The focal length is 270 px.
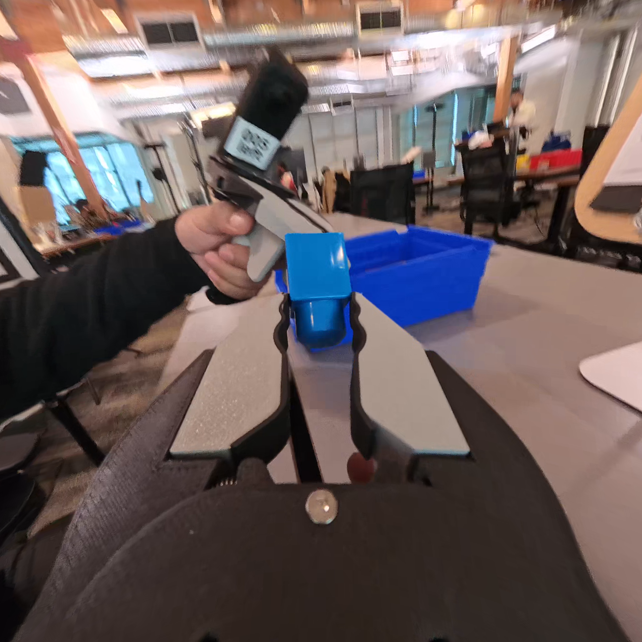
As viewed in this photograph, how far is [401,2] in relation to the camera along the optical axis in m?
3.568

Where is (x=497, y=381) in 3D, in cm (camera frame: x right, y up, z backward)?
(18.4, -6.3, -28.1)

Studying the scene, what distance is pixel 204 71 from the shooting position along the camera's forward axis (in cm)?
454.4

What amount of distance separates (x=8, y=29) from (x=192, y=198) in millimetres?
2687

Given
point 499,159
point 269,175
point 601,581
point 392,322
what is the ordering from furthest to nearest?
point 499,159 → point 269,175 → point 601,581 → point 392,322

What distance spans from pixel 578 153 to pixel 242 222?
3109 mm

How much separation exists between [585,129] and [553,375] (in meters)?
2.016

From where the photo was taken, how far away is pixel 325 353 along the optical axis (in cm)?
37.2

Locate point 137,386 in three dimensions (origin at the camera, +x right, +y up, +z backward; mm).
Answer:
(-1161, -413, -1708)

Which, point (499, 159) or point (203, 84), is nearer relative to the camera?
point (499, 159)

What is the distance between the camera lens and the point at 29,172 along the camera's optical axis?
169.8 cm

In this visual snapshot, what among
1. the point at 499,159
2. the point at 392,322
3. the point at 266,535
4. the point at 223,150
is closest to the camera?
the point at 266,535

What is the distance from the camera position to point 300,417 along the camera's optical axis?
28.1cm

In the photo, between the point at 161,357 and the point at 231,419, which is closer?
the point at 231,419

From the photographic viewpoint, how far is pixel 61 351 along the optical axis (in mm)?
279

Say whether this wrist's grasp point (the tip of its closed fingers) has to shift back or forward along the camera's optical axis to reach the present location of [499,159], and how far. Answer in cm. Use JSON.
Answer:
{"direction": "forward", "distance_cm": 203.2}

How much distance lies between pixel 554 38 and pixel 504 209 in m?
4.733

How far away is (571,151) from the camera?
2130 millimetres

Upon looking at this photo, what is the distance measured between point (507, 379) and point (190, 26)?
15.940 ft

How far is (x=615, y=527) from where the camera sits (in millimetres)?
163

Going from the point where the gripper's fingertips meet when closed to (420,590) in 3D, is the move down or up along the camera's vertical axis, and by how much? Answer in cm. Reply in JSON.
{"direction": "down", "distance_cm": 5.5}

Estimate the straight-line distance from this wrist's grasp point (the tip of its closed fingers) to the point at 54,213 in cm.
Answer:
269.1

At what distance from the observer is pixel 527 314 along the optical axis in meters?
0.383

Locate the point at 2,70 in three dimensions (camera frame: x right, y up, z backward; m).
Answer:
(-4.418, 3.477, -3.732)

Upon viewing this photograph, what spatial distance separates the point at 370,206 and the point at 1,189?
572.1 centimetres

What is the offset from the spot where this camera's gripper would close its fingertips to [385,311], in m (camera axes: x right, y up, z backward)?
(0.090, -0.002, -0.222)

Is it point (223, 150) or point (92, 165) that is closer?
point (223, 150)
